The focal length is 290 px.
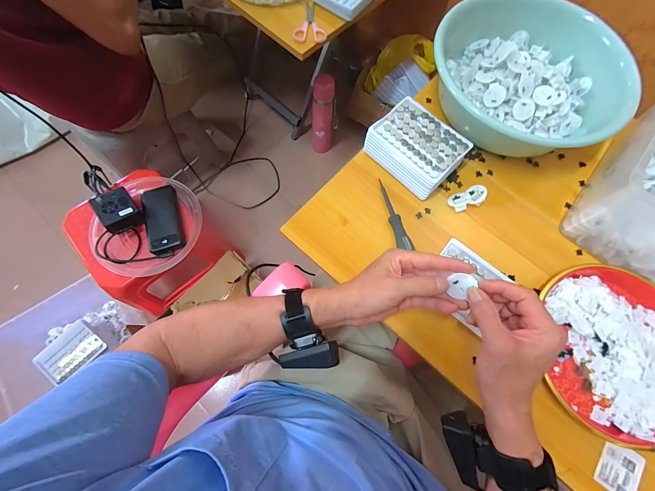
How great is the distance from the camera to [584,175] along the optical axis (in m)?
0.468

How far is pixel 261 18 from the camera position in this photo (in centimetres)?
53.9

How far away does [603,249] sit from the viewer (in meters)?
0.415

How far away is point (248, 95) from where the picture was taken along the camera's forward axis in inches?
38.75

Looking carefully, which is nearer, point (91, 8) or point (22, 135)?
point (91, 8)

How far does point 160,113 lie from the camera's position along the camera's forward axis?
630mm

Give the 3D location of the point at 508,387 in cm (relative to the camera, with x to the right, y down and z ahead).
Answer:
(17.5, 13.8, 28.0)

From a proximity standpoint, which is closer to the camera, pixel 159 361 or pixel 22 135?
pixel 159 361

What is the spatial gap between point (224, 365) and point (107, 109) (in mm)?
615

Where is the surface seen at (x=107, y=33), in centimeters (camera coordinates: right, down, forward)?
(-33.0, -31.9, 43.6)

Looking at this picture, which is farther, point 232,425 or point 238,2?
point 238,2

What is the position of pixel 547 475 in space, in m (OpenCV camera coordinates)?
(0.202, 0.211, 0.265)

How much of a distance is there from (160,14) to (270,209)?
562 millimetres

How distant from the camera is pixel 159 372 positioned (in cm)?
29.2

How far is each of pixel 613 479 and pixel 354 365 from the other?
0.330m

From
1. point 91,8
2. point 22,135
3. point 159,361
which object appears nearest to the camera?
point 159,361

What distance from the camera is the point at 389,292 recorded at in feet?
1.017

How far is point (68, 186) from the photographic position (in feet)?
3.182

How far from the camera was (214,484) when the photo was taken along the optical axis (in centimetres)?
22.8

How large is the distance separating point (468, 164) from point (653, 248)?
254 mm

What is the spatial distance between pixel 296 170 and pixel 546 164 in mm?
698

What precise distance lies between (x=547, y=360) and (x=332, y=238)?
0.916 ft

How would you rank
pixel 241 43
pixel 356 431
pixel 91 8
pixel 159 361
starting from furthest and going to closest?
pixel 241 43
pixel 91 8
pixel 356 431
pixel 159 361
